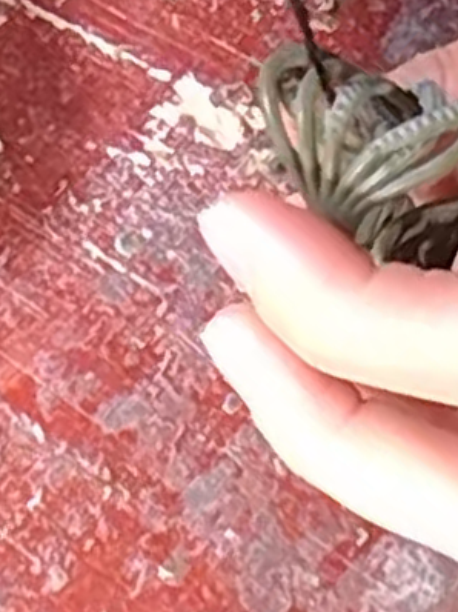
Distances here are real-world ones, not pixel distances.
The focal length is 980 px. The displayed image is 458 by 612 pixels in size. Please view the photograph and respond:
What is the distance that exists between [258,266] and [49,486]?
6.8 cm

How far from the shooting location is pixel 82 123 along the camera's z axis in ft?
0.579

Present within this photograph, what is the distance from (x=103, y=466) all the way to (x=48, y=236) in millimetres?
40

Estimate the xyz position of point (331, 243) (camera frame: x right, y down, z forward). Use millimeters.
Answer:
(11, -7, 111)

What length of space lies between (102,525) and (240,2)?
0.319ft

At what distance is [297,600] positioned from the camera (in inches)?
6.37

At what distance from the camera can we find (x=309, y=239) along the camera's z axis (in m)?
0.111

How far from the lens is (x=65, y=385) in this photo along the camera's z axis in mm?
166

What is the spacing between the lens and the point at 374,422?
0.418 feet

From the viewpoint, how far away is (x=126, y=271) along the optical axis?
171mm

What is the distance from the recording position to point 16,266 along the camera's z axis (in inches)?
6.71

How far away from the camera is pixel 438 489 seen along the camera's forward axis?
12.6 cm

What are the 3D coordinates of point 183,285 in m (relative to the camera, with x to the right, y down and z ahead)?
(-0.008, -0.004, 0.171)

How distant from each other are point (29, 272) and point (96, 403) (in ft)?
0.083

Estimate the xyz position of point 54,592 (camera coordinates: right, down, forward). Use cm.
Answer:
(-2.7, 4.3, 16.0)

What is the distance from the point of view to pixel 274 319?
113 millimetres
